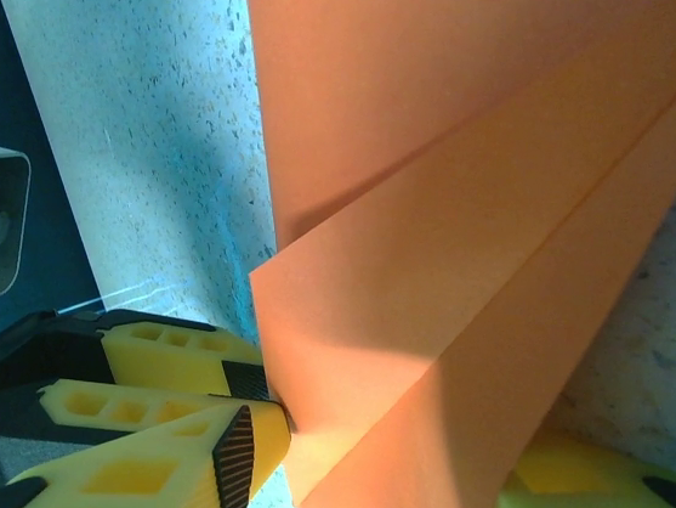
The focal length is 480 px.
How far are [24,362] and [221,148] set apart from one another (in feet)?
0.293

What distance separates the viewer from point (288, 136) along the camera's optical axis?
97 mm

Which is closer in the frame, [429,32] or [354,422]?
[429,32]

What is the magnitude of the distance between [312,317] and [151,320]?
3.50 inches

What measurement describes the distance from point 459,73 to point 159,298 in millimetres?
280

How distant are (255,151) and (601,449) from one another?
0.105m

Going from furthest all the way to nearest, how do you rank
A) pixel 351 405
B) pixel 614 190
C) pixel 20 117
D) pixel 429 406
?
pixel 20 117 → pixel 351 405 → pixel 429 406 → pixel 614 190

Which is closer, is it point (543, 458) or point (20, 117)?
point (543, 458)

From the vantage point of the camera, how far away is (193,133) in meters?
0.167

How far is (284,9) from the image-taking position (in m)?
0.087

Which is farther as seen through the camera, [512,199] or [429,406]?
[429,406]

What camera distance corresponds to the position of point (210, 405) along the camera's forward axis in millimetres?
124

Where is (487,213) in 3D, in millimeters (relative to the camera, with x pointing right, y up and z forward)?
(20, 6, 65)

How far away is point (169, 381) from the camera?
0.152 metres

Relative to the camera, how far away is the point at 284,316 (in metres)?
0.110

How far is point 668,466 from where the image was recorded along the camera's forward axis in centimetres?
6.4

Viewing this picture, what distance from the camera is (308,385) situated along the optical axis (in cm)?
11.8

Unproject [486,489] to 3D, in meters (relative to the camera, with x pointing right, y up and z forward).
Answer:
(0.019, -0.031, 0.062)

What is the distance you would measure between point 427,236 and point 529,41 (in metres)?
0.029

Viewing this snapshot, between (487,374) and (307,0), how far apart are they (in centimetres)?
7.0

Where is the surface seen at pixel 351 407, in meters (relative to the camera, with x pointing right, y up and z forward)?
(0.003, -0.035, 0.109)

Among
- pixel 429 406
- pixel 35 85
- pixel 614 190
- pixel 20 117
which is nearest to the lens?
pixel 614 190

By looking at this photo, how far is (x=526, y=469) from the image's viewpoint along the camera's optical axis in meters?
0.071
